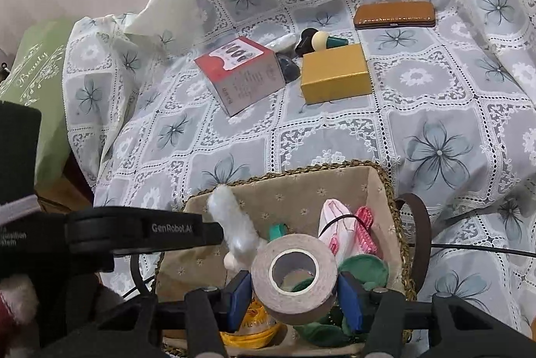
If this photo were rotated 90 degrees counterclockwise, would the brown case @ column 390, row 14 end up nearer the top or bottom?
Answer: top
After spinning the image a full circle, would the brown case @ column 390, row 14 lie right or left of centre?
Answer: right
